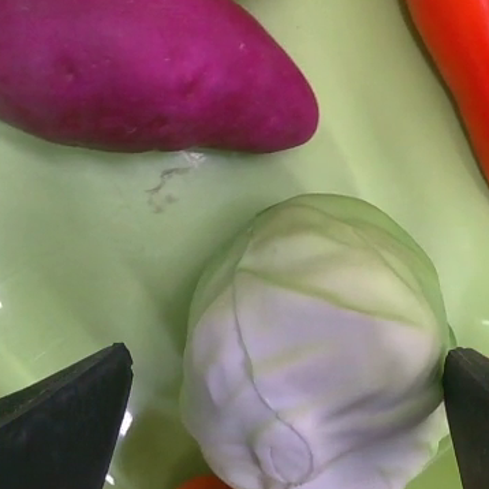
Which direction in the camera image, right or left, would you advise sending the gripper so it ends up farther from the purple sweet potato at x=103, y=55? right
Suppose the red pepper at x=469, y=7 leans over sideways onto the purple sweet potato at x=103, y=55. Which side of the red pepper at x=469, y=7 should be propped, right or left, camera's view? left
When passing the cabbage at x=321, y=339 over to the red pepper at x=469, y=7, does the object travel rightward in the photo? yes
